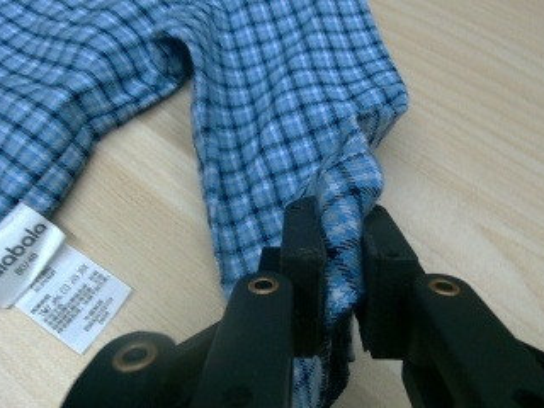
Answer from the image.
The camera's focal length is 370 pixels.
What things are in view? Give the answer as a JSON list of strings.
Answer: ["blue checked garment", "white garment labels", "black gripper", "light wooden surface"]
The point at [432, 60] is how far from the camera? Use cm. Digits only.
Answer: 19.1
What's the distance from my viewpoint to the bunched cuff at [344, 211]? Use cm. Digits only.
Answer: 9.1
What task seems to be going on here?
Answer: Gripping and handling a piece of clothing
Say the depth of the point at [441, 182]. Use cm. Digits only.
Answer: 15.7
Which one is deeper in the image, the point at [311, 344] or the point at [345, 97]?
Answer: point at [345, 97]
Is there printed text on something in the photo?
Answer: Yes, there is printed text in view.
